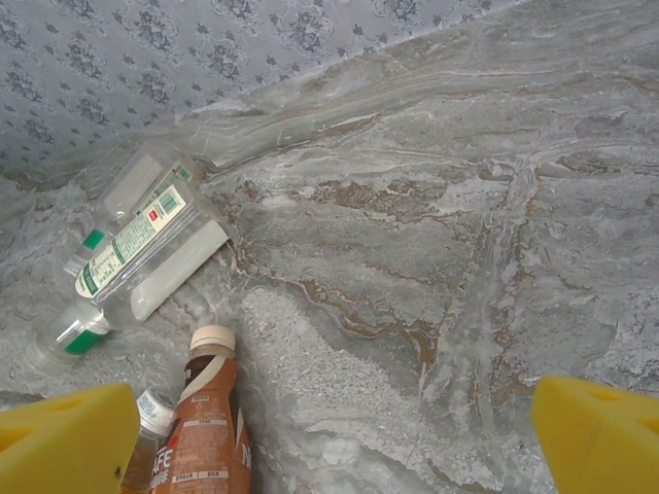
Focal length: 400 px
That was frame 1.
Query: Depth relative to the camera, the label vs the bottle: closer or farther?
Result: Farther
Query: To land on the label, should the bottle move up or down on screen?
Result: Up
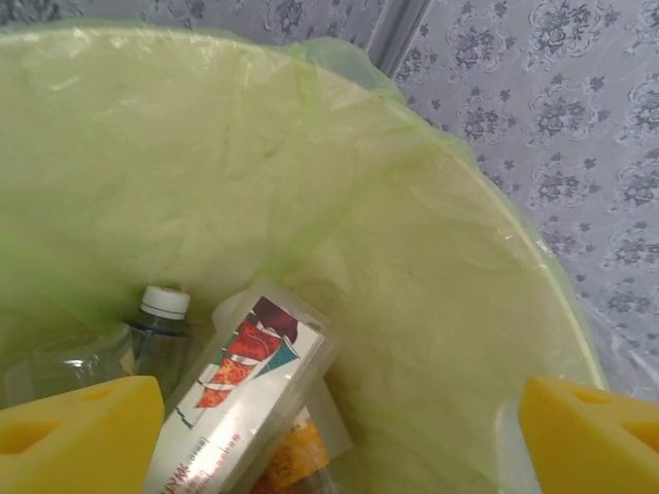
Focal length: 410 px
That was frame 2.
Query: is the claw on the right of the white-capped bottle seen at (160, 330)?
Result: Yes
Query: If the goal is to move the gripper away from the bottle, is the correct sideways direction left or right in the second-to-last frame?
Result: Right
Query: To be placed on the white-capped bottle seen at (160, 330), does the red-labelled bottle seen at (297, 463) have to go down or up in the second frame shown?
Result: Up
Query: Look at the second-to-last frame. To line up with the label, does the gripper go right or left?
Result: Left
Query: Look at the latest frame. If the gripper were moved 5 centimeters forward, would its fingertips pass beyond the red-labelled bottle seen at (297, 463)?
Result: No
